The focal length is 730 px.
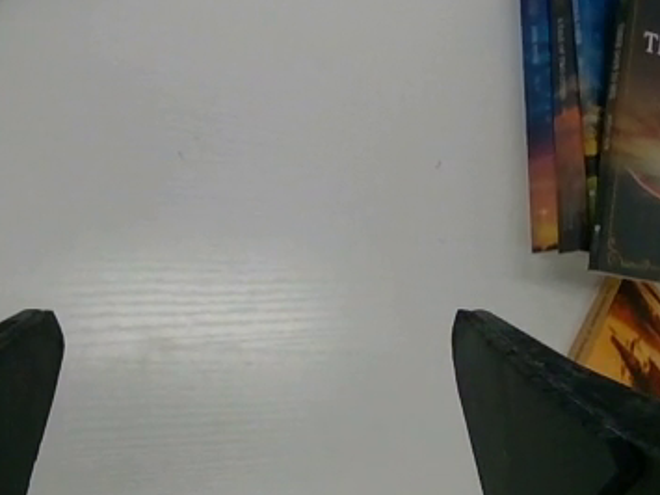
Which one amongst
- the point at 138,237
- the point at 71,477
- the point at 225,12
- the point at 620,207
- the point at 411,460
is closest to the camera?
the point at 71,477

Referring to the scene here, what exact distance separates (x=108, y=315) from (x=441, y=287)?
0.218 m

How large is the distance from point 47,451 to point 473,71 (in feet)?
1.210

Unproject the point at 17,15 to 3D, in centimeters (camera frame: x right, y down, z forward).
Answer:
(-15.4, -11.4, 34.6)

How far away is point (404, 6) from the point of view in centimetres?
48.8

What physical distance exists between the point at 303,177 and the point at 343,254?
51mm

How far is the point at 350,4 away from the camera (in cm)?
46.3

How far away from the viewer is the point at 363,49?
464mm

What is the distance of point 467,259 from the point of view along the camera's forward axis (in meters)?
0.491

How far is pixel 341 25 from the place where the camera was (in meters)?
0.457

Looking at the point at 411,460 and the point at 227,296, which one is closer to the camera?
the point at 227,296

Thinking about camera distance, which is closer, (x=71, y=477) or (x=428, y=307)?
(x=71, y=477)

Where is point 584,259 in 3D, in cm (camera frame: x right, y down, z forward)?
(19.0, 0.9, 55.6)

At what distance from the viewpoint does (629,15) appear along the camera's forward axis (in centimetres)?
49.7

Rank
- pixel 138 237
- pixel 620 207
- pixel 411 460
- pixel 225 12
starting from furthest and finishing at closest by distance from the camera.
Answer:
pixel 620 207 > pixel 411 460 > pixel 225 12 > pixel 138 237

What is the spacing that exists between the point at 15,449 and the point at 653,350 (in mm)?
526

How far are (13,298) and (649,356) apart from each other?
1.472 ft

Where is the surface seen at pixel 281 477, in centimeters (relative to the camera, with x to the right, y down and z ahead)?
(-2.7, 12.5, 39.6)

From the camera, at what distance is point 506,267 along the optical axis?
1.674ft

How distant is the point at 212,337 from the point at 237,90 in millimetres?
140

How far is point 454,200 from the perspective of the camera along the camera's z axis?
0.491 metres

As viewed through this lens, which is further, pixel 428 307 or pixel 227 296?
pixel 428 307

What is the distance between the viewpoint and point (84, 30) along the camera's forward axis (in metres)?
0.364
